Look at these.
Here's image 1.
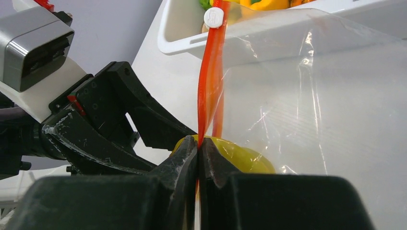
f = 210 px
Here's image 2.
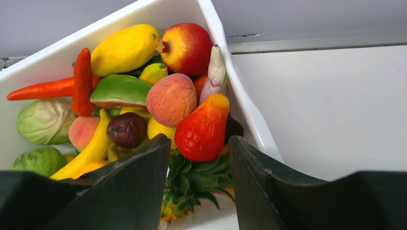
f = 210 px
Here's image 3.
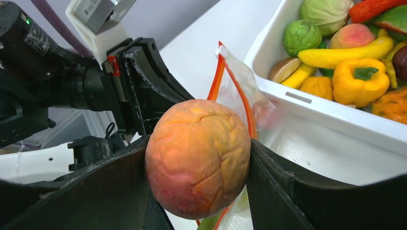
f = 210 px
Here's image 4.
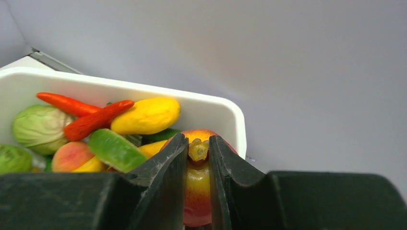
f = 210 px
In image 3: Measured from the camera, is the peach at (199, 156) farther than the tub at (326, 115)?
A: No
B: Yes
A

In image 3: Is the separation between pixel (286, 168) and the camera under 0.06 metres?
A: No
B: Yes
A

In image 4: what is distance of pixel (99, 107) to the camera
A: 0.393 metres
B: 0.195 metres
A

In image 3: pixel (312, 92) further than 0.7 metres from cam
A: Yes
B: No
B

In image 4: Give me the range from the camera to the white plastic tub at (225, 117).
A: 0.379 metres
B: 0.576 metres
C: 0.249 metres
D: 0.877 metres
A

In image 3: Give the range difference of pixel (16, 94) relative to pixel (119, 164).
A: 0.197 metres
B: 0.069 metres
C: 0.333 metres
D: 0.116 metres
D

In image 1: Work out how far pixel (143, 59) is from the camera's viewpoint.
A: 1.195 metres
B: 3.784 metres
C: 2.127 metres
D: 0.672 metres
D

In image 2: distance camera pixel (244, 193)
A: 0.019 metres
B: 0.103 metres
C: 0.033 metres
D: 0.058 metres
B

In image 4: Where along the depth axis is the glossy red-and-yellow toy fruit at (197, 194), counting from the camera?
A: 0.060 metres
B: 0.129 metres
B

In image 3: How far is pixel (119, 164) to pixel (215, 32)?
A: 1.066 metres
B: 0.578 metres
B

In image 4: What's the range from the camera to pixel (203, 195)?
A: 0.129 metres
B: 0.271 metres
A

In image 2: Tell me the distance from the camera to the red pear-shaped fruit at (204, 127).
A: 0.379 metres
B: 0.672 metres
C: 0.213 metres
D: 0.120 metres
C

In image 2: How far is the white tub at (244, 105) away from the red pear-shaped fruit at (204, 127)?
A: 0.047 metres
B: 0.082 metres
A

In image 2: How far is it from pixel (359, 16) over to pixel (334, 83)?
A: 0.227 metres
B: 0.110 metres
B

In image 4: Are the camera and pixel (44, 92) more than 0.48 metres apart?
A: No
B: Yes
A

